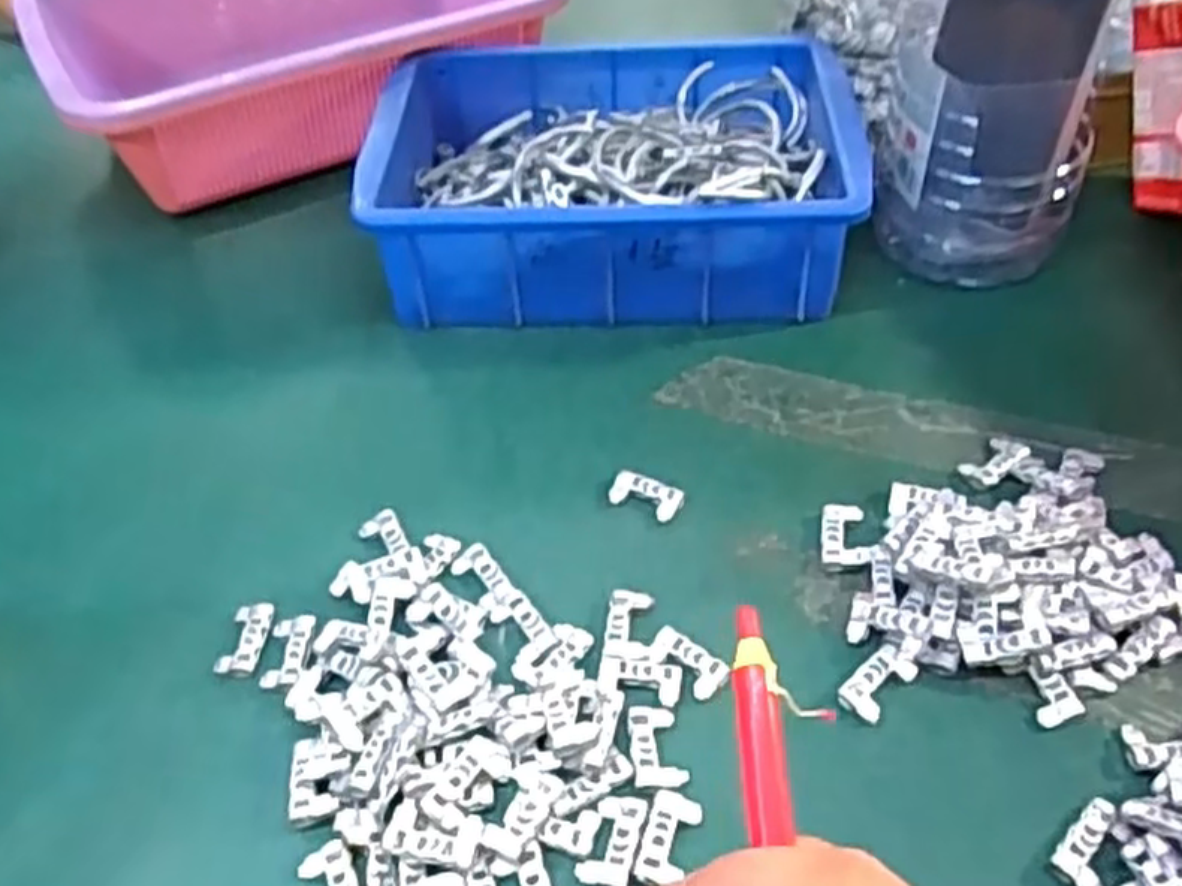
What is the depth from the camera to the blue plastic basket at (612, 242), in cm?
56.3
